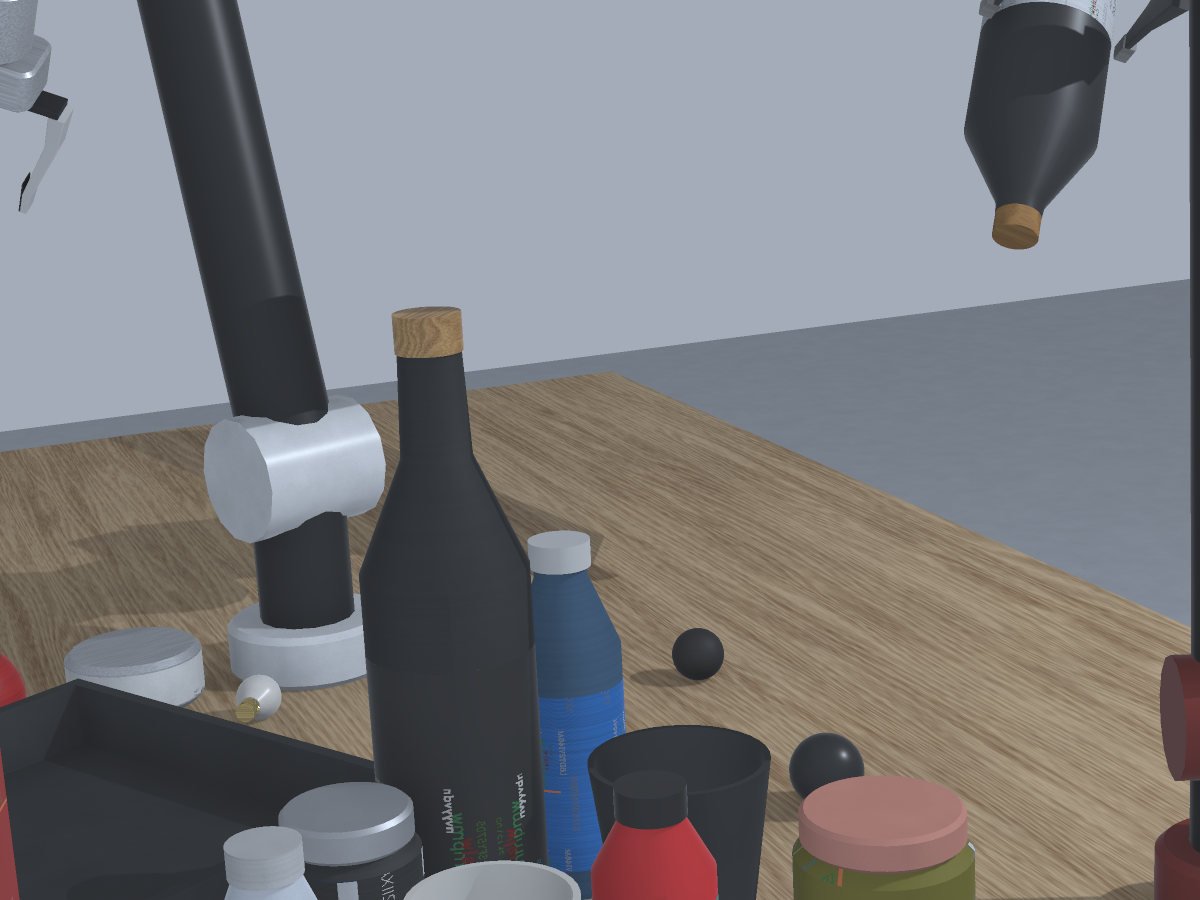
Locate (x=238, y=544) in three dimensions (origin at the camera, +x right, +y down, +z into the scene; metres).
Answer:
(-0.288, 0.075, 1.662)

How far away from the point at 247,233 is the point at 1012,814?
0.58 meters

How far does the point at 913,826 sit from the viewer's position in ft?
2.77

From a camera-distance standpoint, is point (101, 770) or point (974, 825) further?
point (101, 770)

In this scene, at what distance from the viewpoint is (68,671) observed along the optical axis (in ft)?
4.25

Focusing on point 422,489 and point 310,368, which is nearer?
point 422,489

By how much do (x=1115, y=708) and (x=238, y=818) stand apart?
509mm

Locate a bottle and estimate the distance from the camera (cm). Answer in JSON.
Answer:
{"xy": [451, 625], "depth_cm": 89.3}

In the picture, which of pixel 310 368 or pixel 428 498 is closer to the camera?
pixel 428 498

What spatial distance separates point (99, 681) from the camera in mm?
1280

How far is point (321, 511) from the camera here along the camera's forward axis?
4.335 ft

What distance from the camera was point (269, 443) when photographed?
4.237 feet

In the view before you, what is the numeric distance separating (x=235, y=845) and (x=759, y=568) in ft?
2.54

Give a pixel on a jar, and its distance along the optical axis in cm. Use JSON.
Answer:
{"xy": [357, 841], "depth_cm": 86.0}

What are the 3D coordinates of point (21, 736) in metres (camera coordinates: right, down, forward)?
(-0.335, 0.166, 1.210)

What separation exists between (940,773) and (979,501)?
10.408 ft

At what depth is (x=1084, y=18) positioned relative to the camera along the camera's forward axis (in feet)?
4.52

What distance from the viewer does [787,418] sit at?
16.634 ft

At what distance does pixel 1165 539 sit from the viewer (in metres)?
3.94
